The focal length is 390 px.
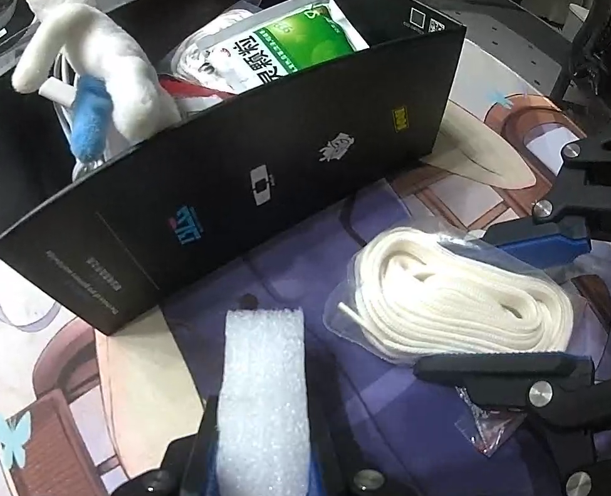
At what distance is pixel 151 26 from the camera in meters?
0.164

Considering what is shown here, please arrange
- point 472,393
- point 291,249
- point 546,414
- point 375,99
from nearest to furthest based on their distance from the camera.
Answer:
1. point 546,414
2. point 472,393
3. point 375,99
4. point 291,249

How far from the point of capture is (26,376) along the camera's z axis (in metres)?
0.129

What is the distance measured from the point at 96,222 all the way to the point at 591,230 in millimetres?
153

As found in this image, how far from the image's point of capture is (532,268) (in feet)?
0.406

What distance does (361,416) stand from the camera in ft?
0.407

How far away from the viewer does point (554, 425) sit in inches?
3.03

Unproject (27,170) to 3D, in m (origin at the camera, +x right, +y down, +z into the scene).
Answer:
(-0.108, -0.036, 0.122)

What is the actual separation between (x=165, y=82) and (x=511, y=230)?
13.7cm

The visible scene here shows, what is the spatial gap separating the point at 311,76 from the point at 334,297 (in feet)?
0.267

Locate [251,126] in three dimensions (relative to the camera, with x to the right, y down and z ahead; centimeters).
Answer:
(-1.5, -3.5, 10.7)

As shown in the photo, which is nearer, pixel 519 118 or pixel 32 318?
pixel 32 318

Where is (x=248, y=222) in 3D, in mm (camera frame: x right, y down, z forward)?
(-21, -10, 142)

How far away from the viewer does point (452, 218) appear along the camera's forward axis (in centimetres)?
16.6

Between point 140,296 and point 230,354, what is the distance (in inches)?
2.08

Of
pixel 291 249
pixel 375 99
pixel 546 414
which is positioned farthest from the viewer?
pixel 291 249

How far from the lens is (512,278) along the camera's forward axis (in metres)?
0.126

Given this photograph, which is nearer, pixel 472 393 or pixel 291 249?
pixel 472 393

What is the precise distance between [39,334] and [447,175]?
0.206 metres

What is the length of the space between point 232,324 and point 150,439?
0.058 m

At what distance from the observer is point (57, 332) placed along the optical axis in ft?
0.460

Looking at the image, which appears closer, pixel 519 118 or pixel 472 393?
pixel 472 393

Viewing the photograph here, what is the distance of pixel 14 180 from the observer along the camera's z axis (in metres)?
0.106
